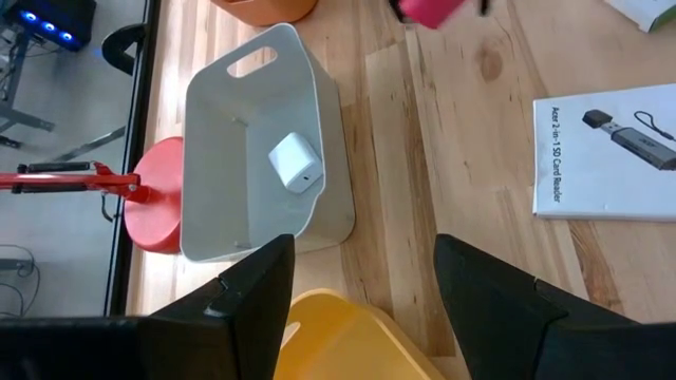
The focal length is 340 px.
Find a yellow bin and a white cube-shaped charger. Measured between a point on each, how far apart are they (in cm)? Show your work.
Yellow bin: at (349, 343), depth: about 28.2 cm
White cube-shaped charger: at (294, 159), depth: about 32.7 cm
Difference in the image plane: about 16.4 cm
Depth difference = 32.7 - 28.2 = 4.5 cm
Total distance = sqrt(difference in the image plane^2 + depth difference^2) = sqrt(16.4^2 + 4.5^2) = 17.0 cm
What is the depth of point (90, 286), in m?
2.219
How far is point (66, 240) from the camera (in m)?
2.514
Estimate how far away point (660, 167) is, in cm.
20.3
